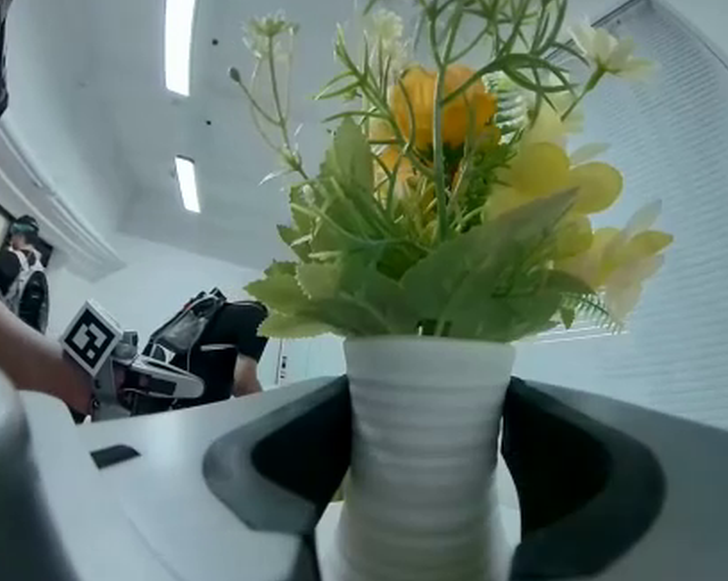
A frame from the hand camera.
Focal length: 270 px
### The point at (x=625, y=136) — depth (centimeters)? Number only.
42.7

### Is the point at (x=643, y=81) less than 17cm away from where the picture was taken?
no

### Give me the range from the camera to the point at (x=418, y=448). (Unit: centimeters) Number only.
8.8

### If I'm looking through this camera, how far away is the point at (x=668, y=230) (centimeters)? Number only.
34.8

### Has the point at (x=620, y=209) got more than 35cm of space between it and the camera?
yes

